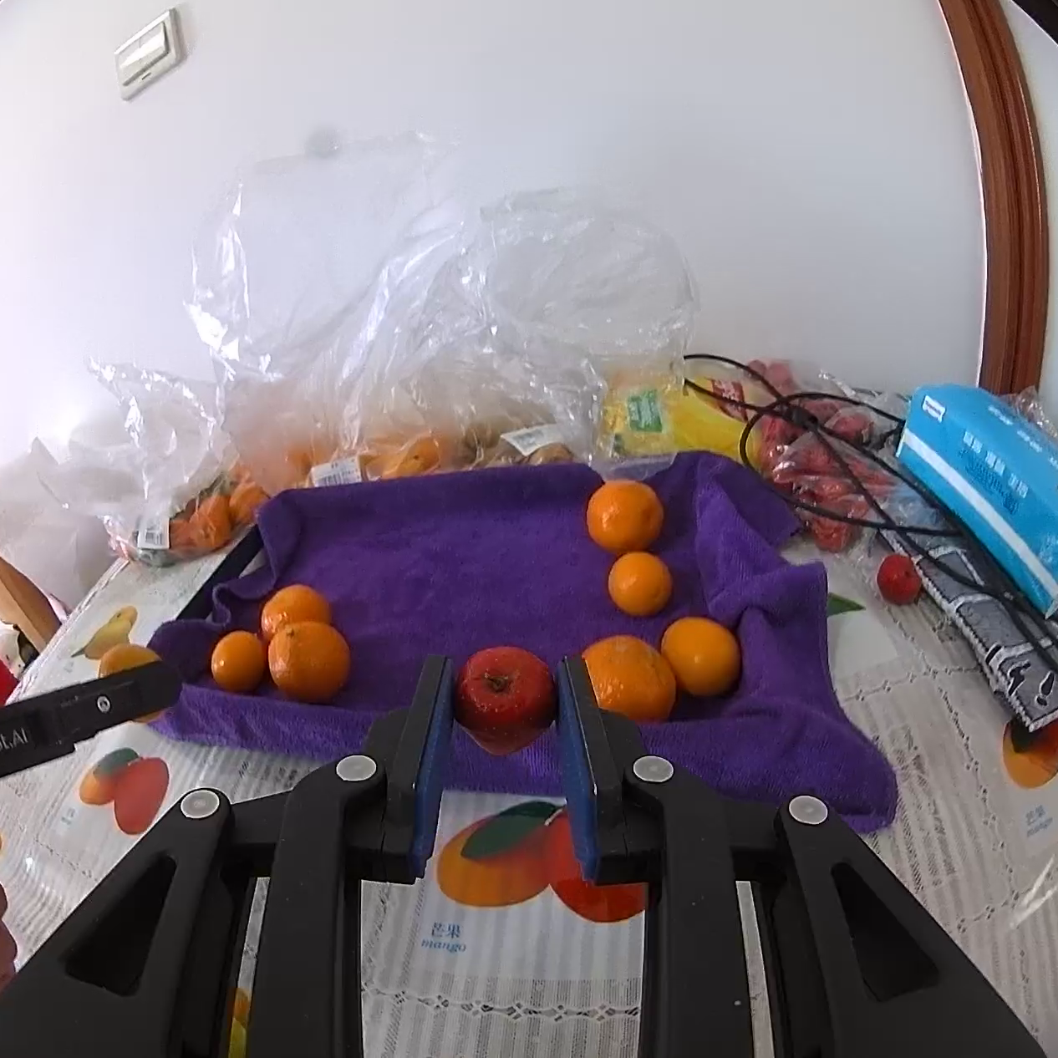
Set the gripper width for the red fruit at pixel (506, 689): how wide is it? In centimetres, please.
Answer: Approximately 2.3 centimetres
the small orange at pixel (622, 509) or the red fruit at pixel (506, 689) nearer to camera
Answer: The red fruit
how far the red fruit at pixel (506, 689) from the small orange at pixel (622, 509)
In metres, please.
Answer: Approximately 0.193 metres
